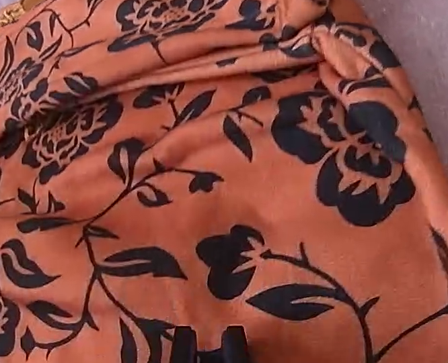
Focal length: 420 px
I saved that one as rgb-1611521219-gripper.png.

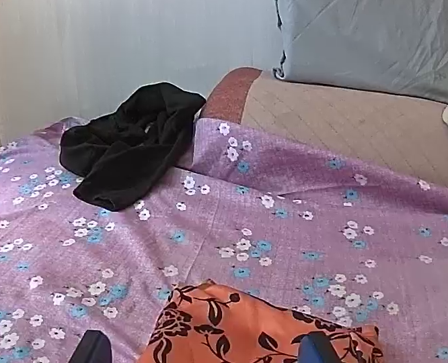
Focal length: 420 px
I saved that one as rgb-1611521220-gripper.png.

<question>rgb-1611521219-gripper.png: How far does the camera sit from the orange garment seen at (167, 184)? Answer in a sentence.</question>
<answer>Looking through the camera, the orange garment seen at (167, 184) is about 16.9 cm away.</answer>
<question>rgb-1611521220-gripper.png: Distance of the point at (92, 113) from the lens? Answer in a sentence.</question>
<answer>The distance between the lens and the point at (92, 113) is 118.8 cm.</answer>
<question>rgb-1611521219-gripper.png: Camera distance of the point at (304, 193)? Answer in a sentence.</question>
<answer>By my estimate, the point at (304, 193) is 14.2 cm from the camera.</answer>
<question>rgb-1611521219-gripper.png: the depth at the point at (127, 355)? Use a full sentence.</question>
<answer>The distance between the camera and the point at (127, 355) comes out to 13.1 cm.</answer>
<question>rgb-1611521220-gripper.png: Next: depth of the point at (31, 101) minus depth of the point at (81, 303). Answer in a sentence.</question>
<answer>From the viewpoint, the point at (31, 101) is farther than the point at (81, 303) by approximately 74.6 cm.</answer>
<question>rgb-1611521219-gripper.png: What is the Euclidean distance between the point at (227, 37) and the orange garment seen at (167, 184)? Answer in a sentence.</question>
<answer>From the point at (227, 37) to the orange garment seen at (167, 184) it is 7.1 cm.</answer>
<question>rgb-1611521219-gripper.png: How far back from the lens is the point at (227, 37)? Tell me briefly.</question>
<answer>The point at (227, 37) sits 17.6 cm from the camera.</answer>
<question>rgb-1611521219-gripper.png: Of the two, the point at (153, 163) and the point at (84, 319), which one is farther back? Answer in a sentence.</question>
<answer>Of the point at (153, 163) and the point at (84, 319), the one farther from the camera is the point at (153, 163).</answer>
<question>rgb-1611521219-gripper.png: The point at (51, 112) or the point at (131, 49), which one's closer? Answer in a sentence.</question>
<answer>Weighing the point at (131, 49) against the point at (51, 112) for camera distance, the nearer is the point at (131, 49).</answer>
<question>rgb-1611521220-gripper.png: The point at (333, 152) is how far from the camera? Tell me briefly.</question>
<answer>The depth of the point at (333, 152) is 72.7 cm.</answer>
